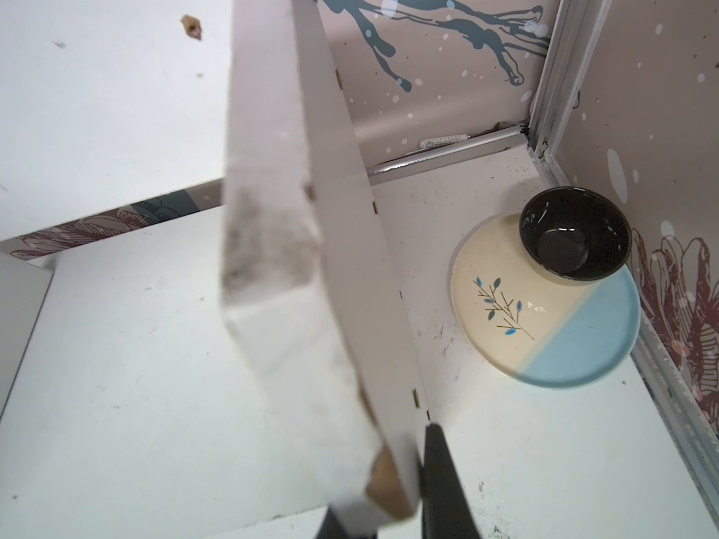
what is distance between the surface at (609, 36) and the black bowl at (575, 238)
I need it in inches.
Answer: about 8.5 inches
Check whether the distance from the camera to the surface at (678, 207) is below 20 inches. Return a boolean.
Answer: true
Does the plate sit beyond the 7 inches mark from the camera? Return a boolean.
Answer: true
